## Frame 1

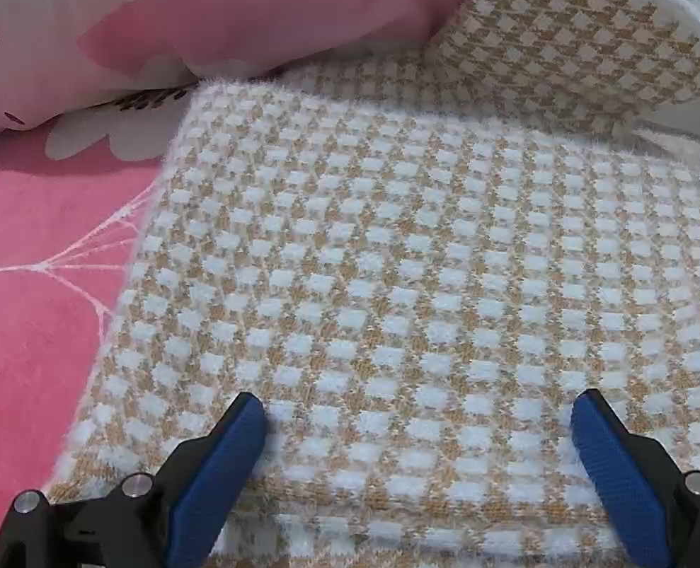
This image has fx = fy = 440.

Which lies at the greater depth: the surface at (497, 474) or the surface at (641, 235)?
the surface at (641, 235)
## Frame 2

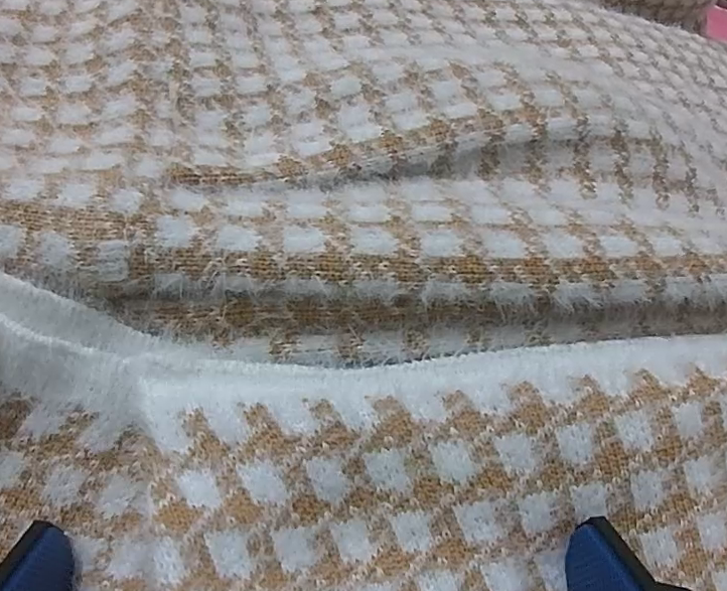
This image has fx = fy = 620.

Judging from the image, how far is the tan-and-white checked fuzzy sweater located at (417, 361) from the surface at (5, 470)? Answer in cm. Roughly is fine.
8 cm
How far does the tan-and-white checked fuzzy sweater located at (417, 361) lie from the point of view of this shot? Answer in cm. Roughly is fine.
12 cm
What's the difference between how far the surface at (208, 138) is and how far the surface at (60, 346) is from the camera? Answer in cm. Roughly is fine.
4 cm
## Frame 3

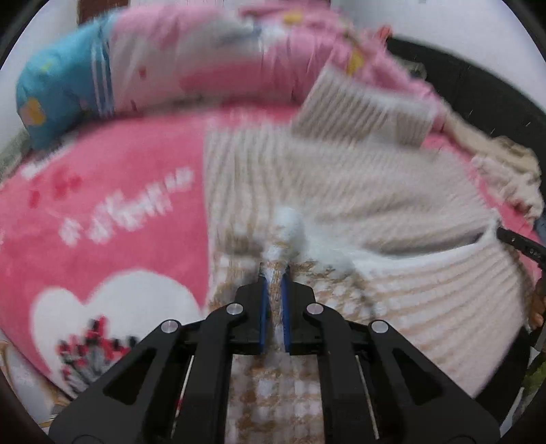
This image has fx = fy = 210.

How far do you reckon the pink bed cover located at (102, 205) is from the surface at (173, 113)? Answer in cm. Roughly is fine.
29 cm
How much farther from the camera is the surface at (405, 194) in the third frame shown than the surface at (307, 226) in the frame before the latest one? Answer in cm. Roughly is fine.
6 cm
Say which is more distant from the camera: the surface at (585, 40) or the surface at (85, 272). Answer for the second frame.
the surface at (585, 40)
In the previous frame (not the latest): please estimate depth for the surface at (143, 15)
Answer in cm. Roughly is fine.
16 cm
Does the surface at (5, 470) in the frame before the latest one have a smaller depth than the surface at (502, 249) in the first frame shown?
yes
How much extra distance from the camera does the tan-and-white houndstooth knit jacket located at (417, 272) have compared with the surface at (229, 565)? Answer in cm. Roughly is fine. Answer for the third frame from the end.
4 cm
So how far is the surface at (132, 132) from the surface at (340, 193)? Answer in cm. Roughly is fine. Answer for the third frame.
39 cm
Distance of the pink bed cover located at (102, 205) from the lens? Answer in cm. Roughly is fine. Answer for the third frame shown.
18 cm
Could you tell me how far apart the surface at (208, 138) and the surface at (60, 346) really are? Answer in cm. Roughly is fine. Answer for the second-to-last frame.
7 cm
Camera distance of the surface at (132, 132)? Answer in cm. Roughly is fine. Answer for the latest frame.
32 cm
